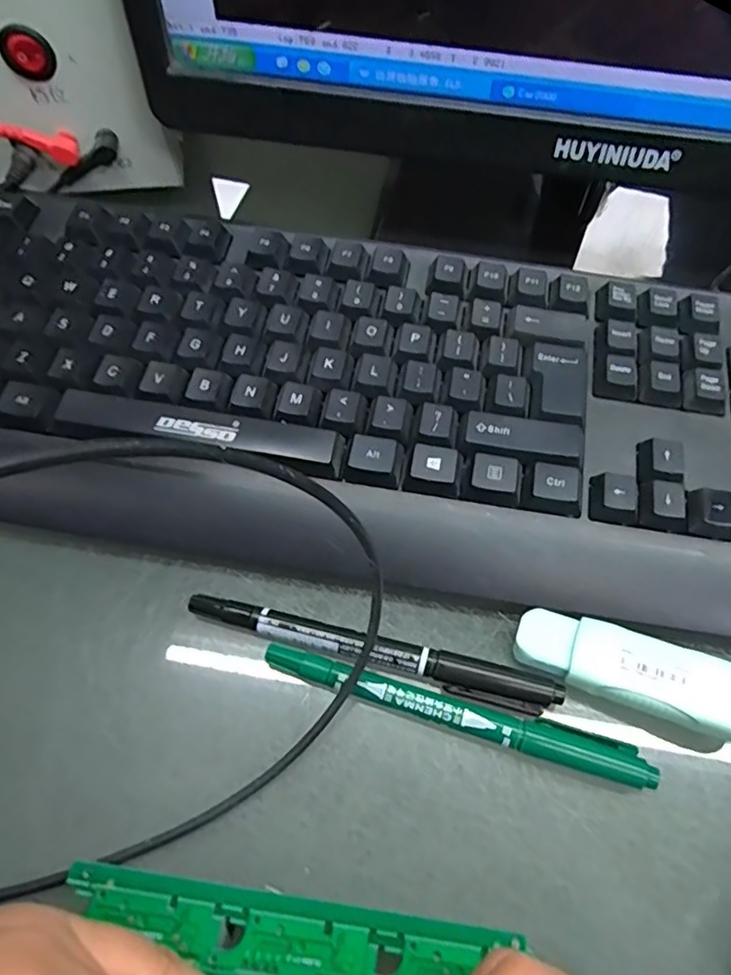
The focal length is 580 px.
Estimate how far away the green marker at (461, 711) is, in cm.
20.5
